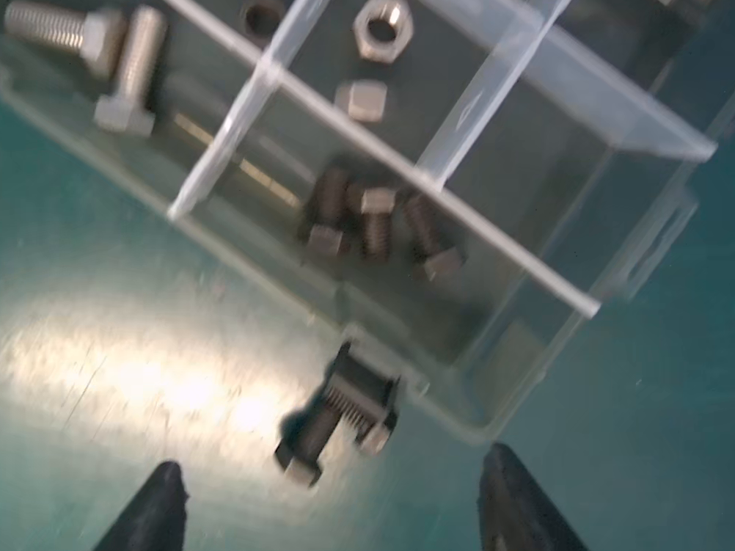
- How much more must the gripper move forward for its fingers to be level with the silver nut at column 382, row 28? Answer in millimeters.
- about 165 mm
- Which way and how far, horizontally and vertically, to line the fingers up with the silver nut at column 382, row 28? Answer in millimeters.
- right: 32 mm, up: 62 mm
